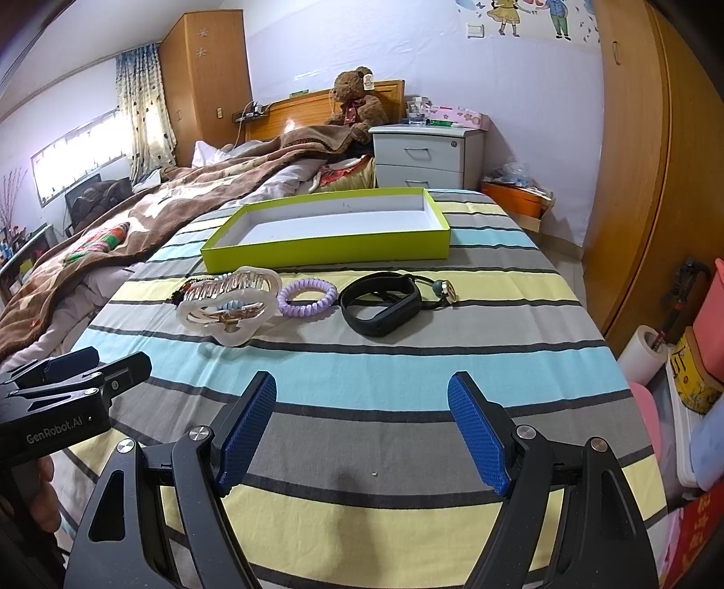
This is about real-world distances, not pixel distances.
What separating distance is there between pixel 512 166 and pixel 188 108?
2.387 metres

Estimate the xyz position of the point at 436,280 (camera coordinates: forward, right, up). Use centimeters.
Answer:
(23.3, 6.6, 2.0)

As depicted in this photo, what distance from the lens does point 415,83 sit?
112.8cm

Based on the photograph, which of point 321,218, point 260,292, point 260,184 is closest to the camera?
point 260,292

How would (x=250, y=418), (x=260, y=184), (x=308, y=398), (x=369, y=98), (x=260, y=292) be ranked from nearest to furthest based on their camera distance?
(x=250, y=418)
(x=308, y=398)
(x=260, y=292)
(x=260, y=184)
(x=369, y=98)

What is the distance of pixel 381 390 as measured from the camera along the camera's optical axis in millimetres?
167

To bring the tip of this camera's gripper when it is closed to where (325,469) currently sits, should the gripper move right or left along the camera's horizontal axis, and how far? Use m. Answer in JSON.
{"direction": "left", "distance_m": 0.020}

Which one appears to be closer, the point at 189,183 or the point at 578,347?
the point at 578,347

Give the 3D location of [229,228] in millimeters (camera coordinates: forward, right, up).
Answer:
(347, -181, 105)

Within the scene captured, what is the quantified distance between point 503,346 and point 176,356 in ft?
0.861

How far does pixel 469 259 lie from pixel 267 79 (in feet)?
7.778

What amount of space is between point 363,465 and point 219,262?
259 millimetres

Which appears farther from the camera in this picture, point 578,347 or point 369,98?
point 369,98

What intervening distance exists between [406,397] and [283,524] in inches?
4.07

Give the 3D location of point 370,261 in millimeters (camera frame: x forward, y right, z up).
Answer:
(283, 11, 44)

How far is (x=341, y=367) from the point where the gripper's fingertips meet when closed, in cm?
5.6

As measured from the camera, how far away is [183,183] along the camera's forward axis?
132.2 centimetres

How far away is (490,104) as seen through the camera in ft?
3.268

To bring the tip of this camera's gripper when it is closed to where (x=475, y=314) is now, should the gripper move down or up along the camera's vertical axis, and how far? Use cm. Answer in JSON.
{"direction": "up", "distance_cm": 2.9}

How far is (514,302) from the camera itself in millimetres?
217

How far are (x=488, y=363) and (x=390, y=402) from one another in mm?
73

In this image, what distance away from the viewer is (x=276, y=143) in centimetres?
123.3

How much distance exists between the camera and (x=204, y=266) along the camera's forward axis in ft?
1.035

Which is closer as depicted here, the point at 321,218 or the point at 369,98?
the point at 321,218

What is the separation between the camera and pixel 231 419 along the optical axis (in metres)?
0.079

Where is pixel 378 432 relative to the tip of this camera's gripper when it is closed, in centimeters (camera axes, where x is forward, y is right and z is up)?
(1.5, 0.9, -3.5)

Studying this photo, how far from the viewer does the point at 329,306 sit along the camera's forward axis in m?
0.234
